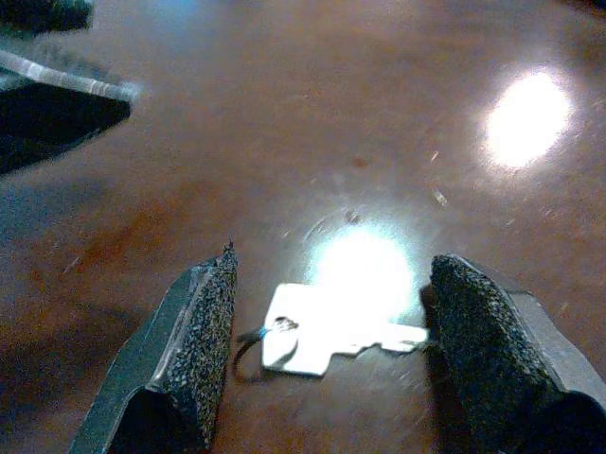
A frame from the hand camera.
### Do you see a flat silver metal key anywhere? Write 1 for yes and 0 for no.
1

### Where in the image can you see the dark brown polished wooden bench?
(x=312, y=122)

